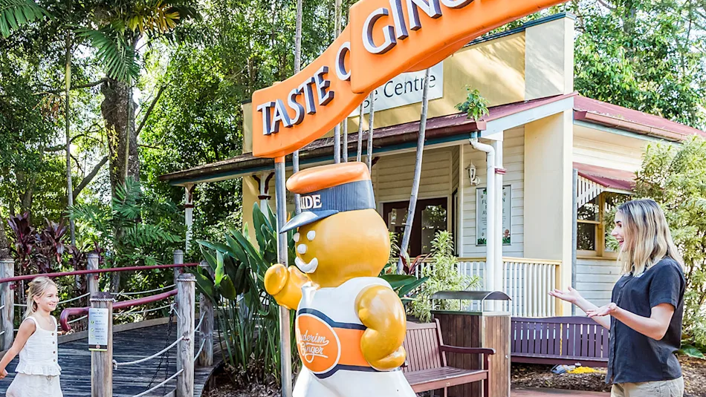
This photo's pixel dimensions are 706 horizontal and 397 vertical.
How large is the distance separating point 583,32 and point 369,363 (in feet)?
56.7

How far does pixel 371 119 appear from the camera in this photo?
10532 mm

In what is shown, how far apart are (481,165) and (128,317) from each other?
7.11 meters

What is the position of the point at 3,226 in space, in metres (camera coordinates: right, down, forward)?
(-8.12, 0.65, 17.11)

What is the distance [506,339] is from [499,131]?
3.57m

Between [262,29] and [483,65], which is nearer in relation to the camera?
[483,65]

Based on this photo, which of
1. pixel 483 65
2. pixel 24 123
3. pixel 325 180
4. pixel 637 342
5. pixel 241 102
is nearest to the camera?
pixel 637 342

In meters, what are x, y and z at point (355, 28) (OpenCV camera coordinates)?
(0.01, -1.17, 5.29)

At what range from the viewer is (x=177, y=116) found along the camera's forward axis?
21.9 m

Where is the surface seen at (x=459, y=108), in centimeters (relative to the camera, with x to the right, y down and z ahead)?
(151, -129, 1114)

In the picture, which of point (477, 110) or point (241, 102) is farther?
point (241, 102)

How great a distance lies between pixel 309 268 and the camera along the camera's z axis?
209 inches

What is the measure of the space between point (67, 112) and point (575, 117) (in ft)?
34.0

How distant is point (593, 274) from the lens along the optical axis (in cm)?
1205

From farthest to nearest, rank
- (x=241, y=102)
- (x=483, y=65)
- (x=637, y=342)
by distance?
1. (x=241, y=102)
2. (x=483, y=65)
3. (x=637, y=342)

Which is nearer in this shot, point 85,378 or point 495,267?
point 85,378

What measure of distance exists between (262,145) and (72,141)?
18586 millimetres

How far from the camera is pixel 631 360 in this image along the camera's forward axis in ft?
12.6

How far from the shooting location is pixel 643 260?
3.93m

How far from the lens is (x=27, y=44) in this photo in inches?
614

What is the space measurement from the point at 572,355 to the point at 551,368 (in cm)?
124

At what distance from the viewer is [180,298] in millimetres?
5969

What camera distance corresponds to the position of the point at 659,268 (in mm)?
3829
